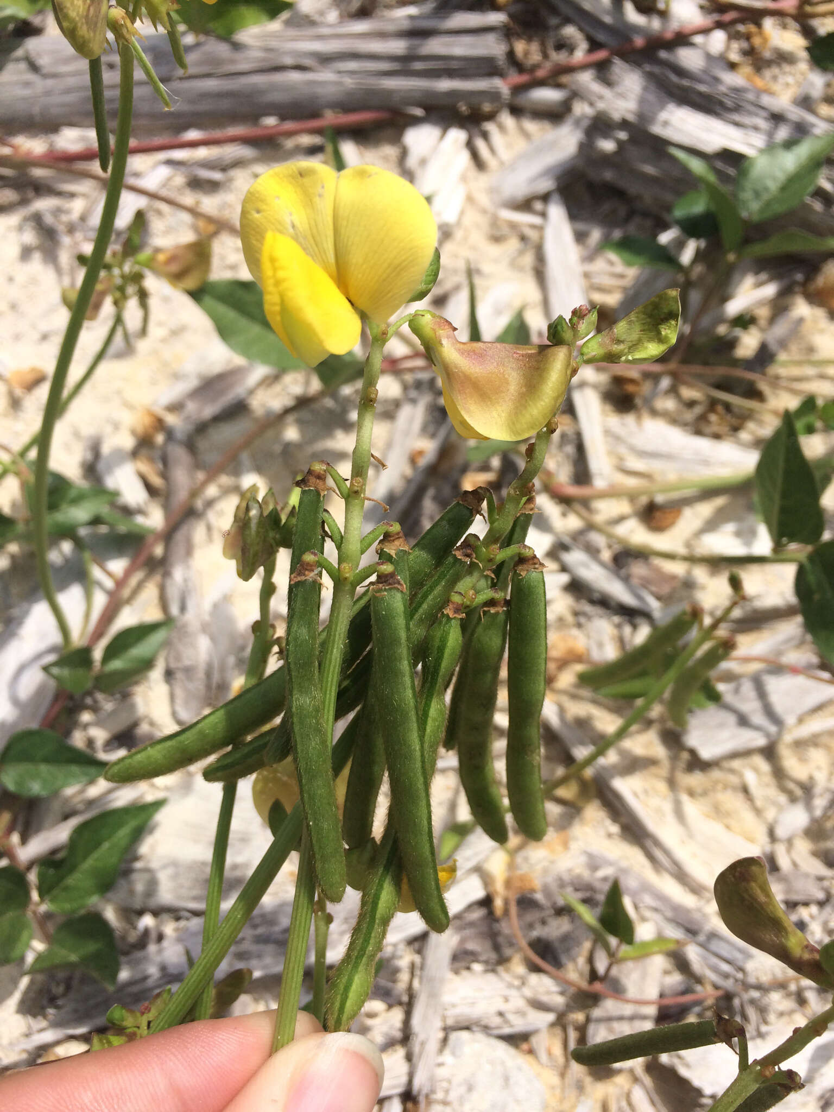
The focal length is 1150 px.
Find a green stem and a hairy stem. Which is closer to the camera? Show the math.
Green stem: pixel (334, 674), depth ≈ 13.7 cm
Hairy stem: pixel (73, 339), depth ≈ 17.4 cm
Depths: 13.7 < 17.4
Closer: green stem
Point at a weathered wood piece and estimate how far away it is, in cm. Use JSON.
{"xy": [182, 597], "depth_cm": 25.5}
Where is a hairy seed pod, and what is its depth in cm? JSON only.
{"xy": [311, 690], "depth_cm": 13.5}
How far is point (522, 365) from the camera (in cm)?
13.1
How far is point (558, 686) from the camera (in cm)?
25.3
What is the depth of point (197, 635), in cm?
25.1
